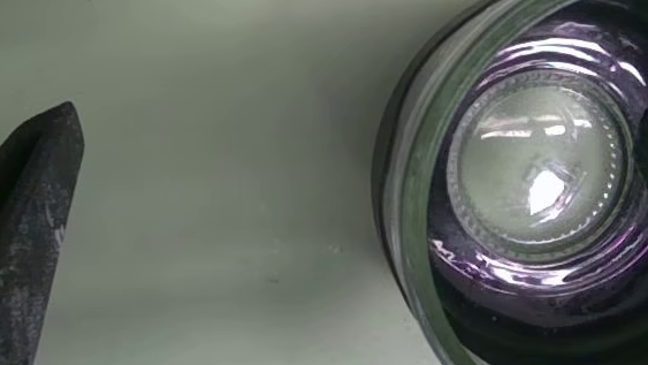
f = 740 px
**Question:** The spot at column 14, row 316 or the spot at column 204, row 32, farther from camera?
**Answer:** The spot at column 204, row 32.

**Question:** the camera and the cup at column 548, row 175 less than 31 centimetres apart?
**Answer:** Yes.

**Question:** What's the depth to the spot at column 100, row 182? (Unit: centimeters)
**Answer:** 15.2 centimetres.

